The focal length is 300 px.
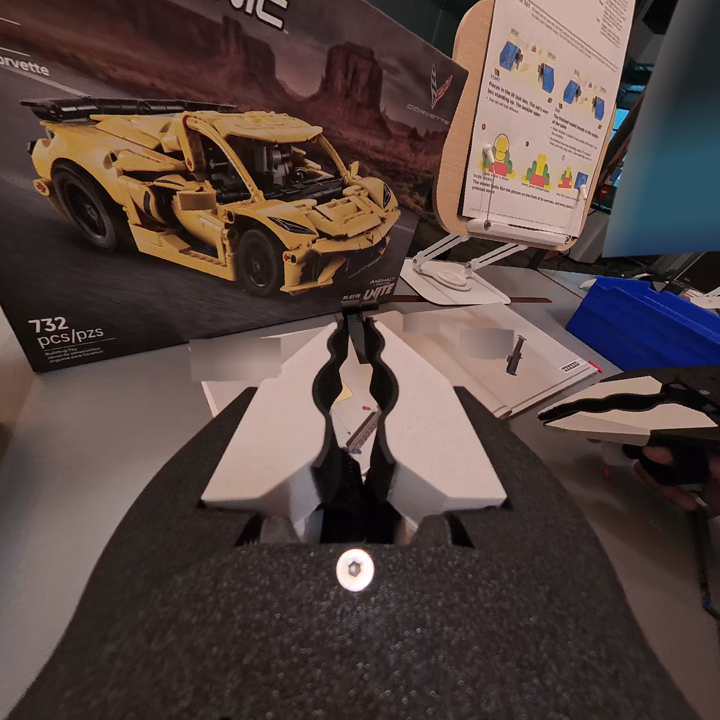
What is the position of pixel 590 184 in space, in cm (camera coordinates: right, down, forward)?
(38.4, -29.3, 50.3)

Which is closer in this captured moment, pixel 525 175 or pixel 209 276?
pixel 209 276

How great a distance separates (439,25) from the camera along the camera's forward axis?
344.4 cm

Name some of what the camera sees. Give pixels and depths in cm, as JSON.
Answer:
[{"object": "printed sheet", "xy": [545, 117], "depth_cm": 41.4}, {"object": "open instruction booklet", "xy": [487, 374], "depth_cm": 37.3}, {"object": "long black beam", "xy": [357, 343], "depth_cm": 14.1}, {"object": "blue bin", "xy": [643, 323], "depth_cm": 46.5}]

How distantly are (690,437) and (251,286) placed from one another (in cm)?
35.9

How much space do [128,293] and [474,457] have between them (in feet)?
0.85

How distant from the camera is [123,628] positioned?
44 millimetres

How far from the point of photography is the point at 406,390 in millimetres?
95

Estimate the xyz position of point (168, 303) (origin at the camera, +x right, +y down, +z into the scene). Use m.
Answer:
(-0.156, -0.046, 0.247)

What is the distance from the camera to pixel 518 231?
434 mm

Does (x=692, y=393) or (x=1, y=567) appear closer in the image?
(x=1, y=567)

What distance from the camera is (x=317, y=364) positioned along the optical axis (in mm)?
105

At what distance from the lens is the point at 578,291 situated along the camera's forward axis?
0.79m

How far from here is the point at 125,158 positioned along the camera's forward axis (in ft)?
0.59

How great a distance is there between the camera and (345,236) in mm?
324

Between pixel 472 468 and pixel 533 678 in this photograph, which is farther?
pixel 472 468

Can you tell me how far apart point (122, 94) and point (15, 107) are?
4.7 centimetres

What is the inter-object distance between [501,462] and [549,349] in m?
0.48
